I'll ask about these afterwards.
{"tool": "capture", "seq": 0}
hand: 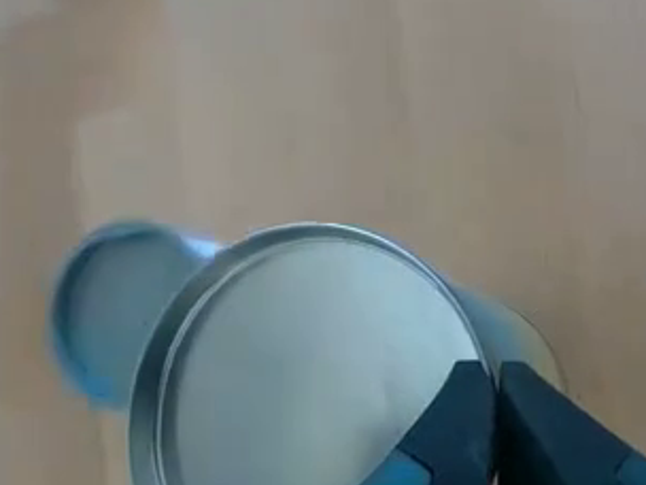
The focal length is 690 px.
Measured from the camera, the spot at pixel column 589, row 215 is 0.22m away.
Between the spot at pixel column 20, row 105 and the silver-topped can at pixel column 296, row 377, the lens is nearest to the silver-topped can at pixel column 296, row 377.
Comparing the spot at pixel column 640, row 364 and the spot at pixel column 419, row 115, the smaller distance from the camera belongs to the spot at pixel column 640, row 364.
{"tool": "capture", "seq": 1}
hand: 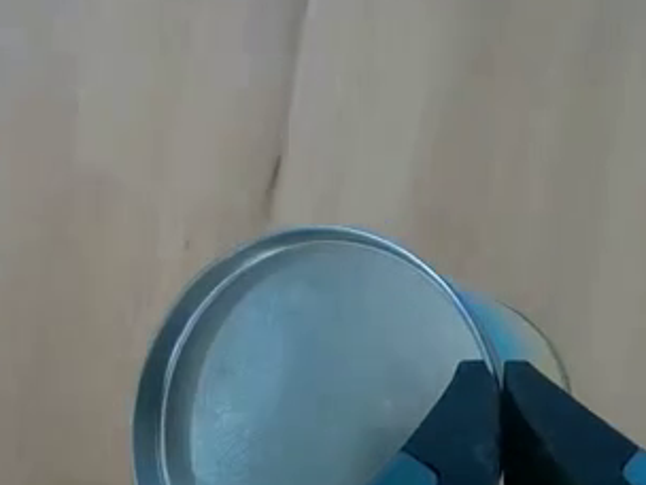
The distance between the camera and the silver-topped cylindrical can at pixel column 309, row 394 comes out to 0.12m.
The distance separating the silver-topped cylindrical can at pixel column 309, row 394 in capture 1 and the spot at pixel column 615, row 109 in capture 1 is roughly 0.22m.
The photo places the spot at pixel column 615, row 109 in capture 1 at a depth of 0.28m.
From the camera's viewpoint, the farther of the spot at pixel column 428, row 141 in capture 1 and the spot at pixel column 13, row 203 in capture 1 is the spot at pixel column 13, row 203 in capture 1.
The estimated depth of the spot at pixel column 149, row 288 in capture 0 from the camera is 0.25m.
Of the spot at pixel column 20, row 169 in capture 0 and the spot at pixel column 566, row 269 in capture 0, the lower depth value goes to the spot at pixel column 566, row 269 in capture 0.
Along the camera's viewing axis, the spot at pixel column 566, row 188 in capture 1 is 0.28m out.
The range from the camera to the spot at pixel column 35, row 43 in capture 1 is 0.36m.
